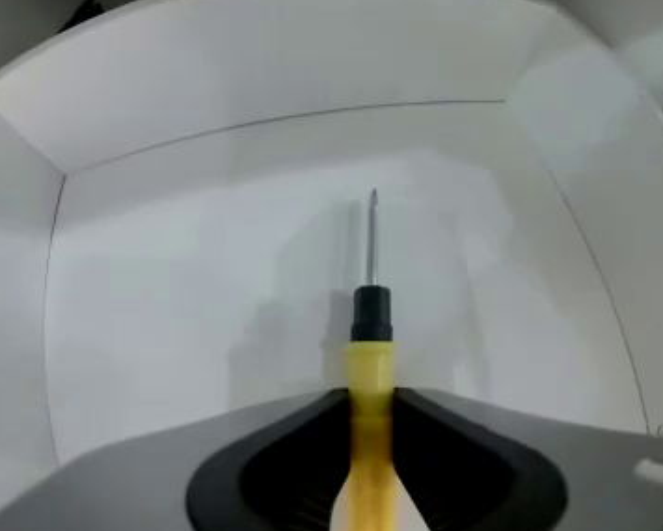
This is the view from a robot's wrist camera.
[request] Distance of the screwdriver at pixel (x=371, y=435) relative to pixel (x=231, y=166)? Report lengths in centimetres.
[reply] 14.1 cm
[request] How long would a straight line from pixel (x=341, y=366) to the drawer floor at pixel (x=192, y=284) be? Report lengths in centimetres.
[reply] 7.4 cm
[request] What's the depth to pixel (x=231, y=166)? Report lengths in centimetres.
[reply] 14.1 cm
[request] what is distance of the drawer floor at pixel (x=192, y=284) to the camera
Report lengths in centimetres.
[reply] 12.2 cm
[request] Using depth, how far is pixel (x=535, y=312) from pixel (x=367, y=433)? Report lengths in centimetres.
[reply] 9.6 cm
